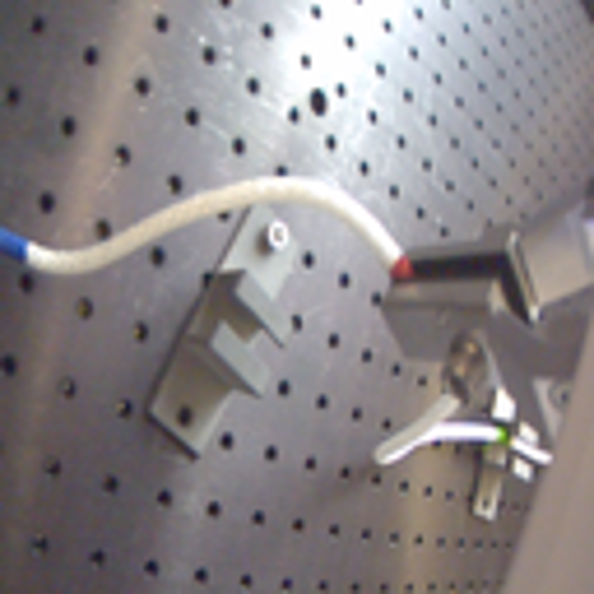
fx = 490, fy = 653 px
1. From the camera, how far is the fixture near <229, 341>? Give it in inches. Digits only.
7
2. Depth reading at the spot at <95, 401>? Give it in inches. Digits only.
7
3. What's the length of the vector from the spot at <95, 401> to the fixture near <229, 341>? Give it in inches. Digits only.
2
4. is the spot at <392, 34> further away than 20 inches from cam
no
